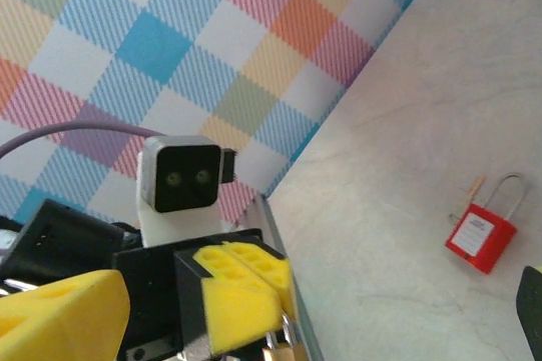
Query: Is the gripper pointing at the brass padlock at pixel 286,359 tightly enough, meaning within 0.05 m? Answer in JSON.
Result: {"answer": false}
